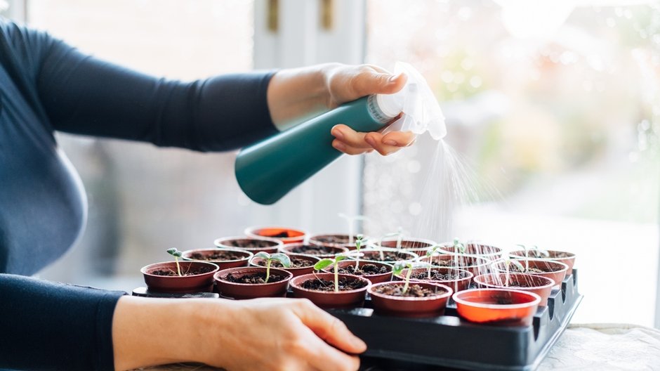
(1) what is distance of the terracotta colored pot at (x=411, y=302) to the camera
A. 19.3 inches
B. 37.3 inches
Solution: B.
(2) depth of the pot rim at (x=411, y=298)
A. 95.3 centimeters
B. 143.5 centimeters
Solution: A.
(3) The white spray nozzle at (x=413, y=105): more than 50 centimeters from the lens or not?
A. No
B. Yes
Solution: B.
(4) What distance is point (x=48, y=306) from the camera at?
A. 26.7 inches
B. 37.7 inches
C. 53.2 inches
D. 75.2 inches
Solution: B.
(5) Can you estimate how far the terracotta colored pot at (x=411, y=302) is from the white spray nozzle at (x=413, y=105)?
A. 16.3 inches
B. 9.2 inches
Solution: B.
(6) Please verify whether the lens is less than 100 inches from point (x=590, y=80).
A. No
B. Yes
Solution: B.
